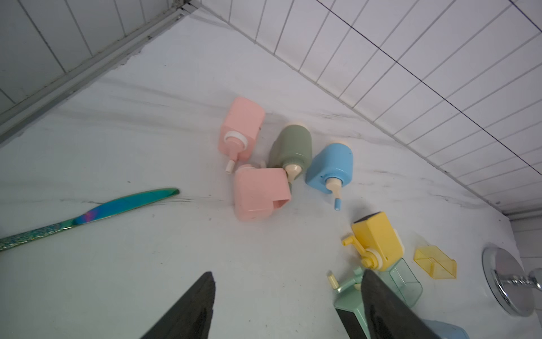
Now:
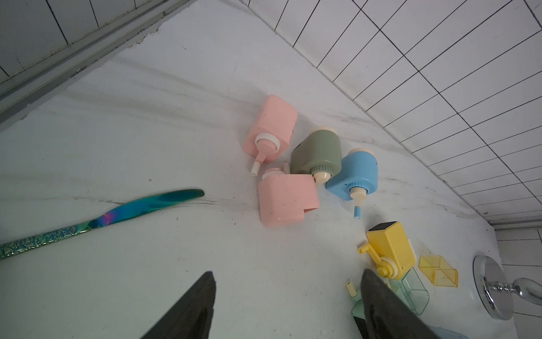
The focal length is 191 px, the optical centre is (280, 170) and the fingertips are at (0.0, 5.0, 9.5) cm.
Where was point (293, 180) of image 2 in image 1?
[261, 173]
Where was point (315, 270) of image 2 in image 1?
[294, 262]
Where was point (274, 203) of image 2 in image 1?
[243, 195]
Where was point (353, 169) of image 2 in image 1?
[326, 160]
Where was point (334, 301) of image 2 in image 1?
[315, 294]
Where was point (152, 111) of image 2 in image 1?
[133, 122]
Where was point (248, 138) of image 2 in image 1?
[220, 138]
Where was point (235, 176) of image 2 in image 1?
[210, 175]
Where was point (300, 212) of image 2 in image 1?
[270, 203]
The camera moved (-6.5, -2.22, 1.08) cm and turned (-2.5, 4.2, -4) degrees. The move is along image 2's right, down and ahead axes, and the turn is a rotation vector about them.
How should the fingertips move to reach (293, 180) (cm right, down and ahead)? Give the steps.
Same point in image 1: (261, 173)
Lens distortion: small
With the camera's turn undone = (261, 173) rotated by (2.5, -4.2, 4) degrees = (247, 163)
Disparity in x = 247 - 293 = -46 px
Pixels from centre = 247 - 280 = -33 px
Depth = (focal length * move right - pixels from centre * move ahead) / disparity = (191 * (-6.5) - (-33) * 1.08) / (-46) = (-1241.5 - (-35.64)) / (-46) = -1205.86 / (-46) = 26.2 cm
Right of the camera: about 1.7 cm
Down from the camera: about 1.2 cm
From the fingertips = (right, down, depth) - fingertips = (1.7, 1.2, 26.2) - (0.0, 5.0, 9.5) = (1.7, -3.8, 16.7) cm
Between the fingers? no
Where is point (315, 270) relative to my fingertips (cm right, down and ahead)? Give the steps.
Same point in image 1: (294, 262)
Lens distortion: small
With the camera's turn undone = (294, 262) rotated by (2.5, -4.2, 4) degrees = (274, 252)
Disparity in x = 274 - 315 = -41 px
Pixels from centre = 274 - 280 = -6 px
Depth = (focal length * move right - pixels from centre * move ahead) / disparity = (191 * (-6.5) - (-6) * 1.08) / (-41) = (-1241.5 - (-6.48)) / (-41) = -1235.02 / (-41) = 30.1 cm
Right of the camera: about 5.5 cm
Down from the camera: about 14.7 cm
From the fingertips = (right, down, depth) - fingertips = (5.5, 14.7, 30.1) - (0.0, 5.0, 9.5) = (5.5, 9.7, 20.6) cm
Between the fingers? no
